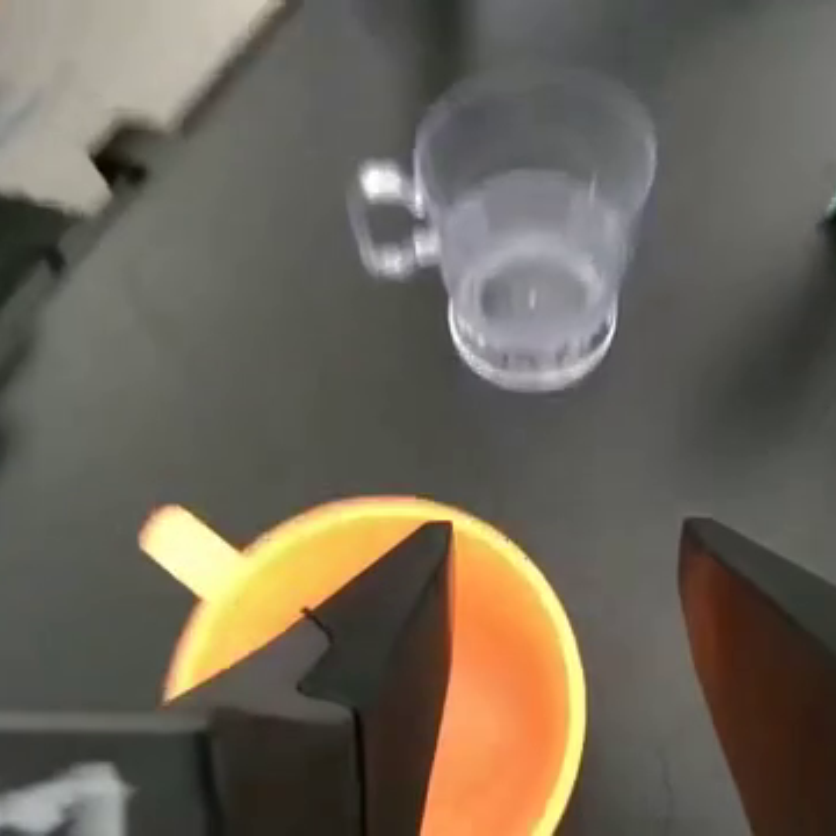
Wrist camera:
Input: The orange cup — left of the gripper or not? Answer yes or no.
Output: yes
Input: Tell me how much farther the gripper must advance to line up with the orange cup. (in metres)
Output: 0.058 m
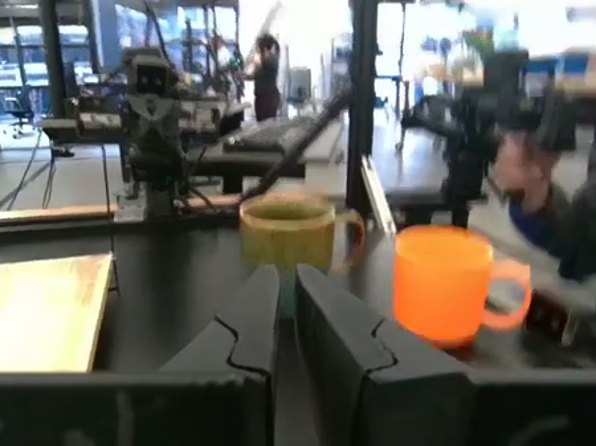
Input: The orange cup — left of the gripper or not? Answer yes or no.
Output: no
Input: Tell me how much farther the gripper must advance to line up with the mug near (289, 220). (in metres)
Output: 0.329 m
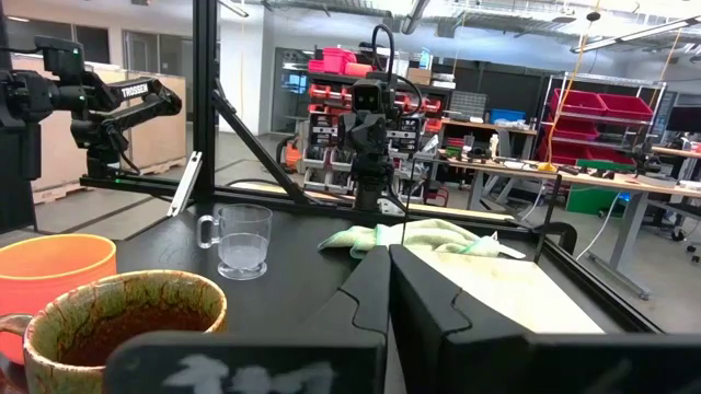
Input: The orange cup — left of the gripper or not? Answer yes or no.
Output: yes
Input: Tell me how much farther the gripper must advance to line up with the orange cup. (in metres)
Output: 0.187 m
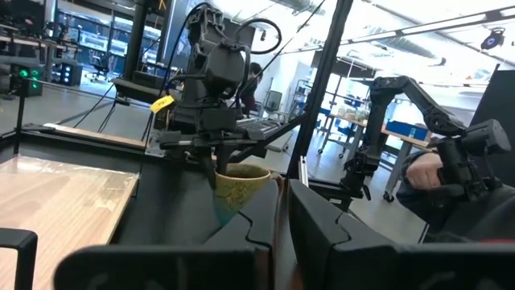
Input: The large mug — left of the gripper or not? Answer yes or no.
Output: yes
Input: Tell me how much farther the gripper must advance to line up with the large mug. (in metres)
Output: 0.279 m
